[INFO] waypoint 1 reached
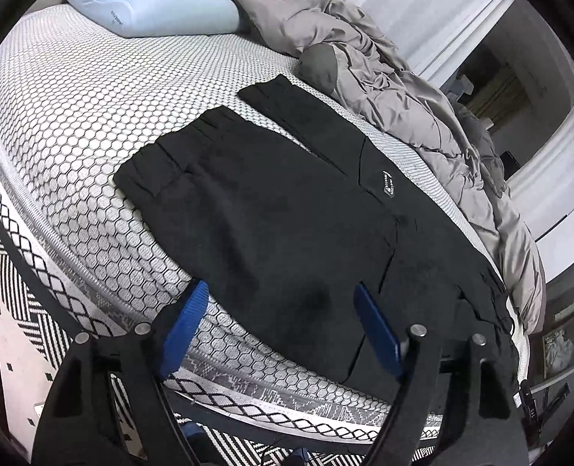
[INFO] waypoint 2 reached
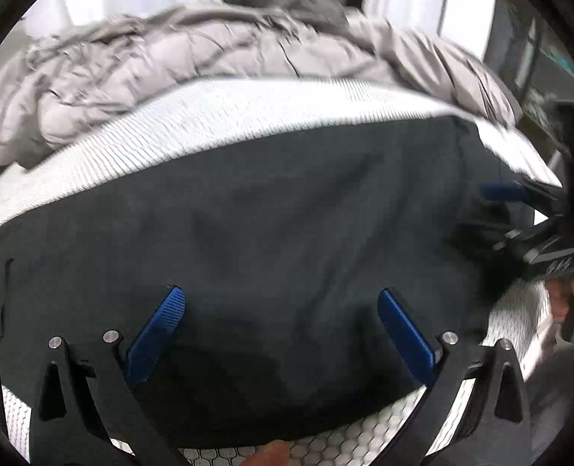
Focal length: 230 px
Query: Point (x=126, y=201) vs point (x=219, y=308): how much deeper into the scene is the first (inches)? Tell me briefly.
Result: 2.7 inches more distance.
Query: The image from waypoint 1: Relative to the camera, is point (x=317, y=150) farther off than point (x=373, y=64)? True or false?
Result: false
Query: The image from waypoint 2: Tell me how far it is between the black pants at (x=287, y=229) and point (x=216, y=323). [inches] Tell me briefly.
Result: Straight line: 3.7 inches.
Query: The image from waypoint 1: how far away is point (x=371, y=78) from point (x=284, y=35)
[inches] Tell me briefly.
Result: Looks like 12.4 inches.
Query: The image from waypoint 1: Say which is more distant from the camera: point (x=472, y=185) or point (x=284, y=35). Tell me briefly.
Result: point (x=472, y=185)
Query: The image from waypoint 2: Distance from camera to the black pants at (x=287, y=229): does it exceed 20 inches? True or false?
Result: false
